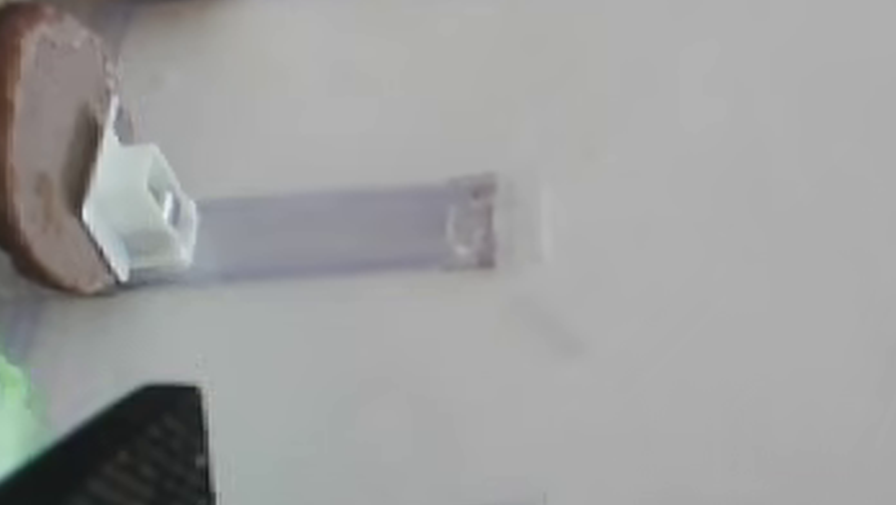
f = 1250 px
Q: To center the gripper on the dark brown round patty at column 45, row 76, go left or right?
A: left
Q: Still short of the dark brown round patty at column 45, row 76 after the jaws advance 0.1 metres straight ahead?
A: Yes
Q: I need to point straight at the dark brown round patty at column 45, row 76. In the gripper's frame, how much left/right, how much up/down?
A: Left: 0.163 metres and down: 0.032 metres
